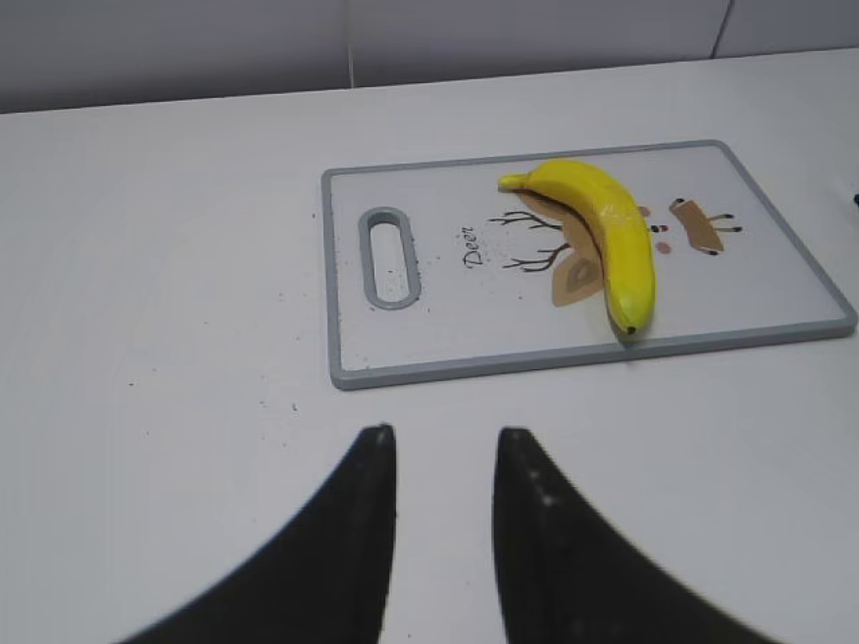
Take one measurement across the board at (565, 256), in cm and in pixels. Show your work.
Physical size ≈ 36.4 cm
Edges: (326, 281), (794, 234)
Apparent size = √((794 − 326)² + (281 − 234)²) = 470 px
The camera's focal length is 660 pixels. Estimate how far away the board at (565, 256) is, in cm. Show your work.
Depth = focal length × physical size ÷ apparent size = 660 × 36.4 ÷ 470 = 51.1 cm
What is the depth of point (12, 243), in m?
0.505
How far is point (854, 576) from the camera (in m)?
0.347
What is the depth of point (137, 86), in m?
0.673
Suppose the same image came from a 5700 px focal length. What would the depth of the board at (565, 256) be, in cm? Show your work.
Depth = focal length × physical size ÷ apparent size = 5700 × 36.4 ÷ 470 = 441.4 cm
